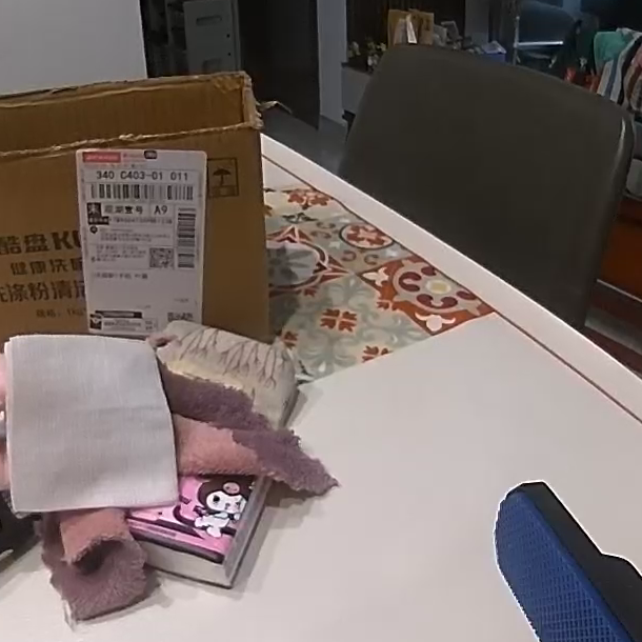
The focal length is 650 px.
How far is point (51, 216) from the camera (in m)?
0.365
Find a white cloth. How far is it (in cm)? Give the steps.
Pixel: (87, 425)
Opposite edges: (86, 335), (94, 507)
Size in the image = √((94 - 86)² + (507 - 335)²) = 172 px
Physical size ≈ 7.8 cm
Distance from the camera = focal length × physical size / size in the image = 650 × 7.8 / 172 = 29.5 cm
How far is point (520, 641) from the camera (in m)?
0.235
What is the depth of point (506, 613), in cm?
24.8
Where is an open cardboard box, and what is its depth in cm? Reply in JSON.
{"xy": [82, 226], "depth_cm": 36.9}
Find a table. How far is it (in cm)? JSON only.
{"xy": [336, 630], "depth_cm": 25.2}
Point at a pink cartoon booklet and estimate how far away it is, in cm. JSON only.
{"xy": [204, 520], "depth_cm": 27.6}
